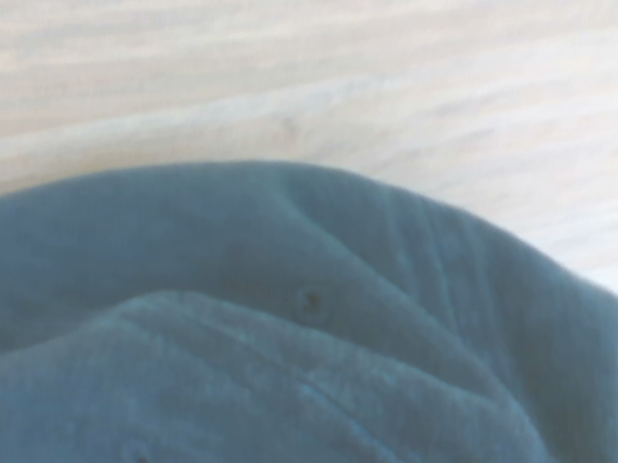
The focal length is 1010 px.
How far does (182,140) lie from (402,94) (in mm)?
54

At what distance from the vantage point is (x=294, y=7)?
24.0 cm

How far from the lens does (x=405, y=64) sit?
245mm

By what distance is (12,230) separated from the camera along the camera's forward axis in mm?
206

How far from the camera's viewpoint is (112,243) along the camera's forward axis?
8.10 inches

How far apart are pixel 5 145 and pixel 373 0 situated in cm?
9.3

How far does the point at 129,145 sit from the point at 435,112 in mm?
74

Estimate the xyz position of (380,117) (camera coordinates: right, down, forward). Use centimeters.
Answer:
(1.7, -2.7, 24.3)

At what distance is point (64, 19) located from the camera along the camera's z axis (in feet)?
0.76

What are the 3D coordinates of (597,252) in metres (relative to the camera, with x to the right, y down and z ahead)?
(0.070, 0.005, 0.251)

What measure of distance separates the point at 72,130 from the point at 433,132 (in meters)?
0.09

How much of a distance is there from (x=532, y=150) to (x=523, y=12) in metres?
0.03

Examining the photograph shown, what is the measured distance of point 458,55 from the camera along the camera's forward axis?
247mm

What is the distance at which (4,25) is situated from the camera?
22.8 cm

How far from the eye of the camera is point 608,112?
25.3 cm

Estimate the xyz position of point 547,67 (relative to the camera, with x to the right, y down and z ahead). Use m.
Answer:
(0.058, -0.040, 0.251)

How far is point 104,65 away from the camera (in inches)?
9.12

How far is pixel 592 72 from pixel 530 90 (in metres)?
0.02
